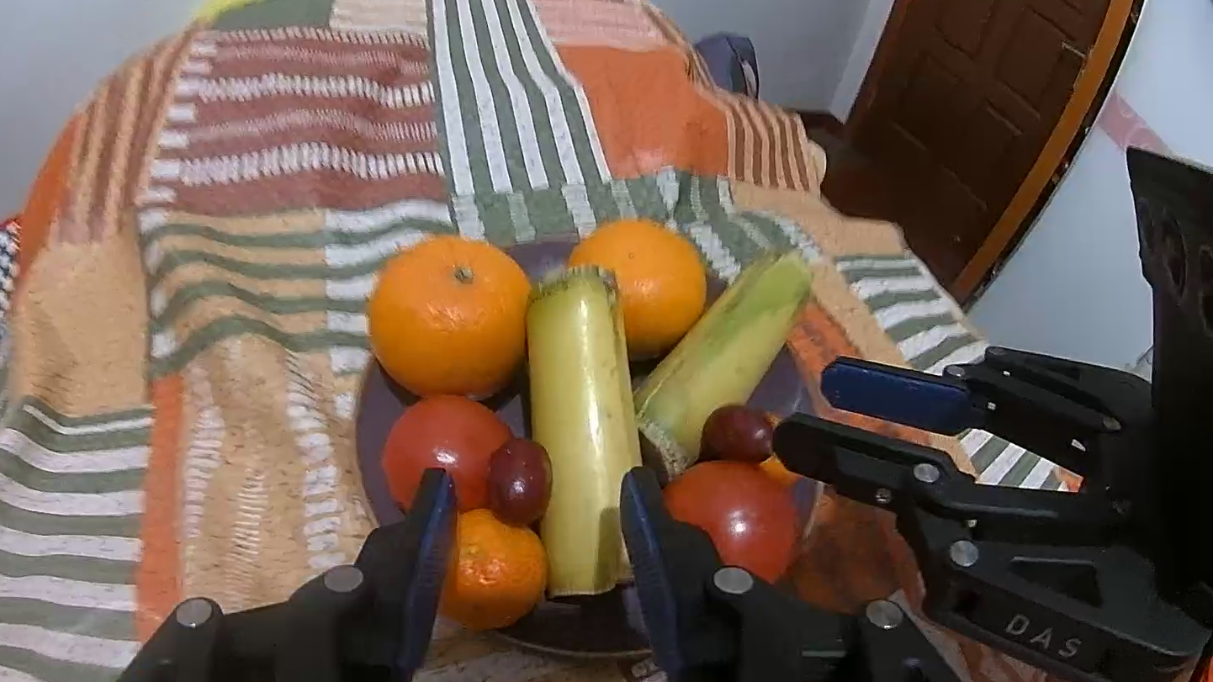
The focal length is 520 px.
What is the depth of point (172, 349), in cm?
21.0
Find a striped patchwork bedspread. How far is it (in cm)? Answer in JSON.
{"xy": [117, 398], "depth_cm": 19.8}
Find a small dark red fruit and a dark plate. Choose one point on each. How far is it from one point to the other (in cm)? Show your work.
Small dark red fruit: pixel (519, 467), depth ≈ 14.6 cm
Dark plate: pixel (603, 626), depth ≈ 15.1 cm
Offset across the image ≈ 6.2 cm
Depth offset = 15.1 − 14.6 = 0.5 cm
Total distance = √(offset across the image² + depth offset²) = √(6.2² + 0.5²) = 6.2 cm
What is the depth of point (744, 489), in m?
0.145
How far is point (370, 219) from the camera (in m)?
0.276
